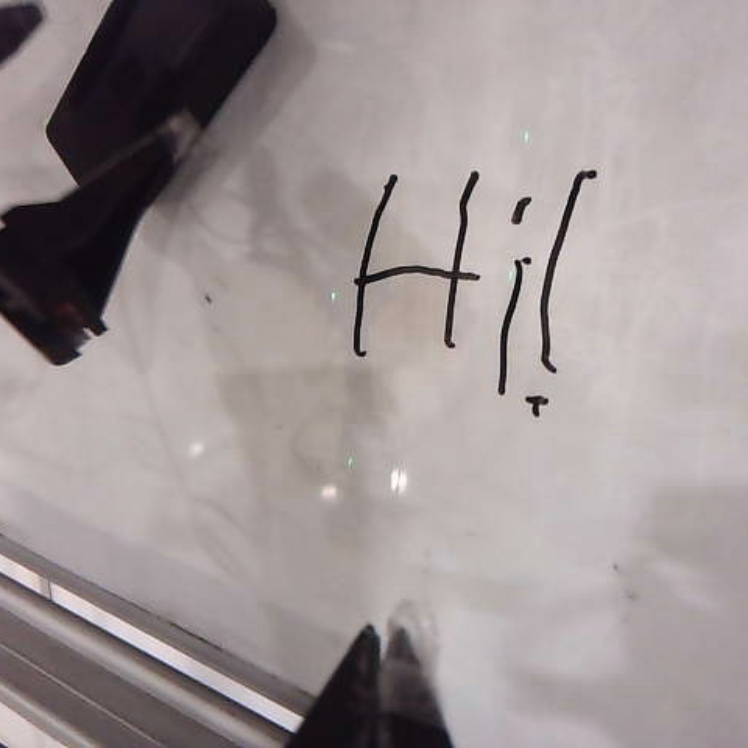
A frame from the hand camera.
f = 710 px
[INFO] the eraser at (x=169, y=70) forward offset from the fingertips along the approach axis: 0.250 meters
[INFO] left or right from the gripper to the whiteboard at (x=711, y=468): Right
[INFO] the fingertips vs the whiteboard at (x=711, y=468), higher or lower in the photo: Lower
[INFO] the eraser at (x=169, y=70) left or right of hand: Left
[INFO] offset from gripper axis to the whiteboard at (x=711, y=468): Right: 0.103 meters and down: 0.082 meters
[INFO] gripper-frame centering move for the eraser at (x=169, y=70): Left: 0.108 meters and up: 0.034 meters
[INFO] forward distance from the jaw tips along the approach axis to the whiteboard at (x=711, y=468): 0.140 meters
